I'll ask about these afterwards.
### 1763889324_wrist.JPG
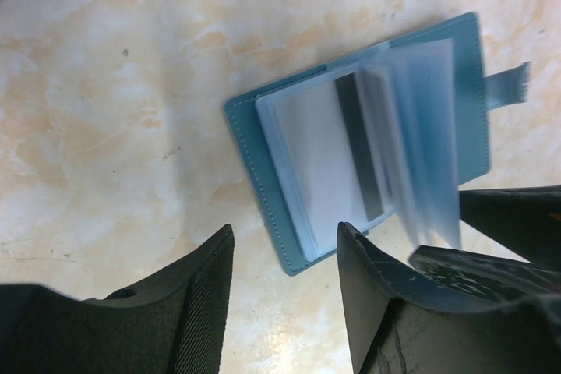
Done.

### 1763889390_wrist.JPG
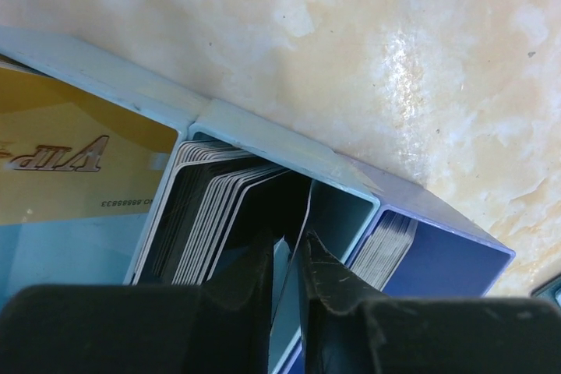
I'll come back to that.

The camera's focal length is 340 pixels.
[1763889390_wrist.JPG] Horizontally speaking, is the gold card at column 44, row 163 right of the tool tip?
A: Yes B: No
B
